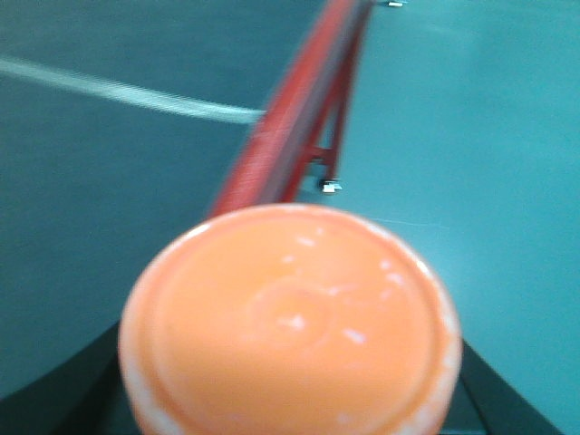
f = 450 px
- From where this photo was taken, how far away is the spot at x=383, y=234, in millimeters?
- roughly 106 millimeters
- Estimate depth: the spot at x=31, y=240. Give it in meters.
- roughly 0.404 meters
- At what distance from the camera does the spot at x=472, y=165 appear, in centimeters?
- roughly 165.9 centimeters
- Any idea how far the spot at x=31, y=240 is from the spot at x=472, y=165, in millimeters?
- roughly 1572 millimeters
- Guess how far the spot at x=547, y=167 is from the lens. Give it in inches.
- roughly 64.4 inches
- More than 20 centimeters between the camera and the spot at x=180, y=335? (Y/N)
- N
